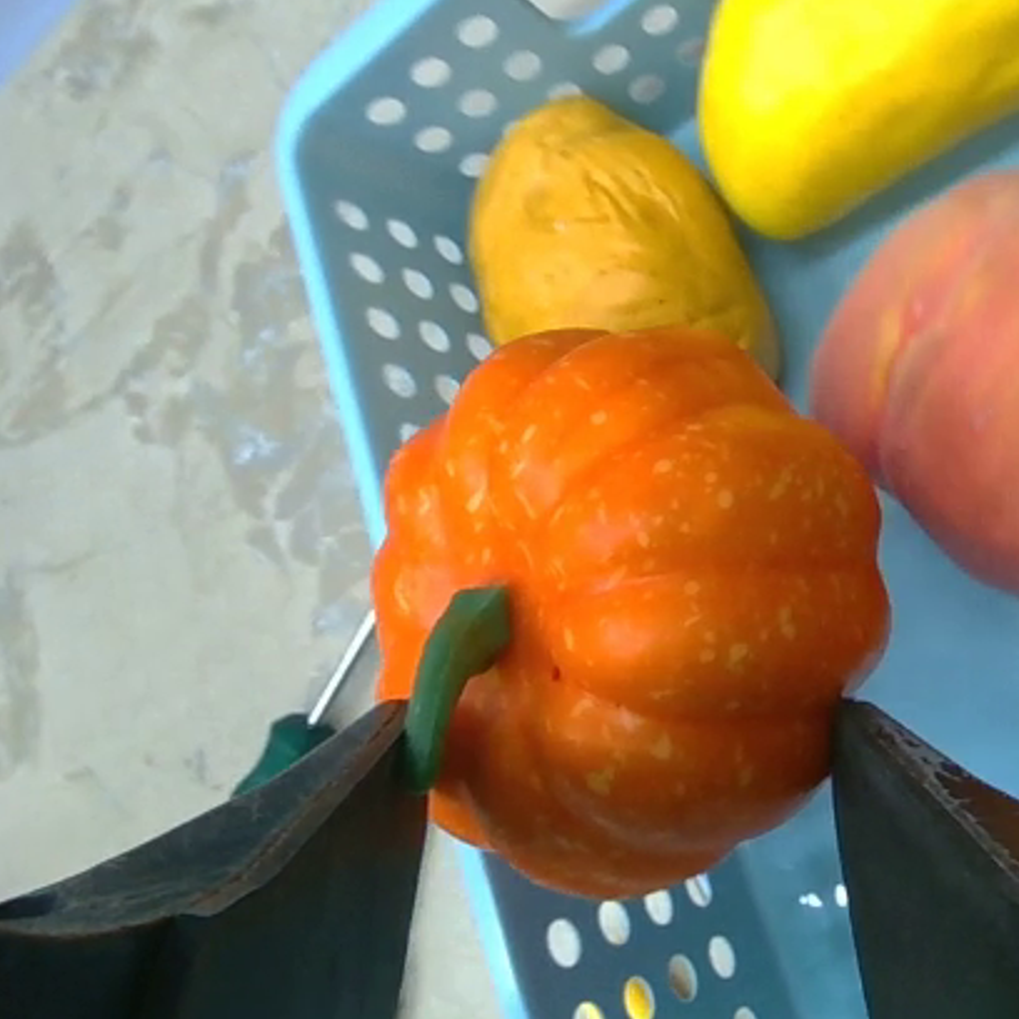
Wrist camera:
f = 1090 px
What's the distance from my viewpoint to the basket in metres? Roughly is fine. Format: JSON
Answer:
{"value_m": 0.22}
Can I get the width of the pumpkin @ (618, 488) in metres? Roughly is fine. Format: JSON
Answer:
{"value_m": 0.07}
